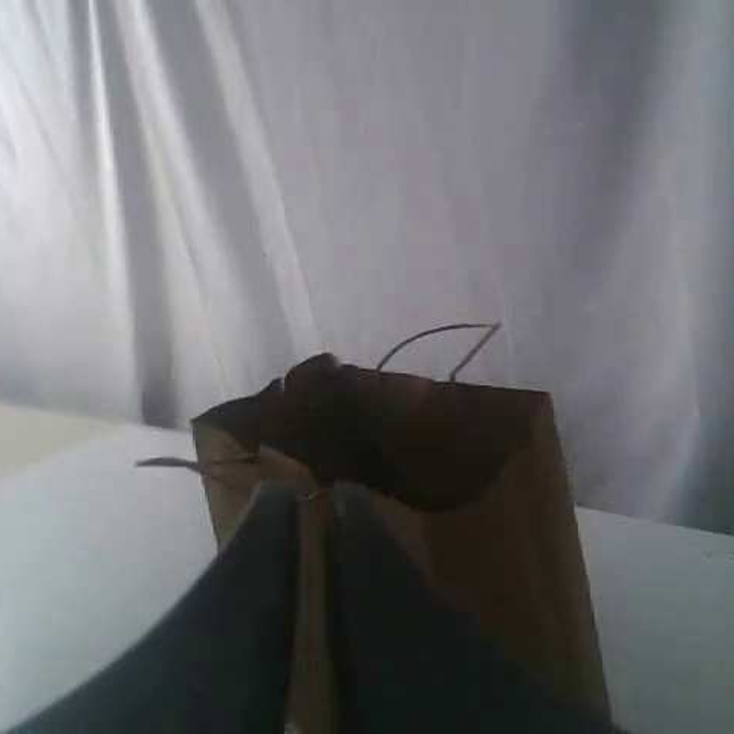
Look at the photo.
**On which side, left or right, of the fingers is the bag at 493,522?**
right

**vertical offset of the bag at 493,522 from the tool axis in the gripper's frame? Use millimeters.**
down by 135 mm

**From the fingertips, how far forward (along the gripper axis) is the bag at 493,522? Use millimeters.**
200 mm

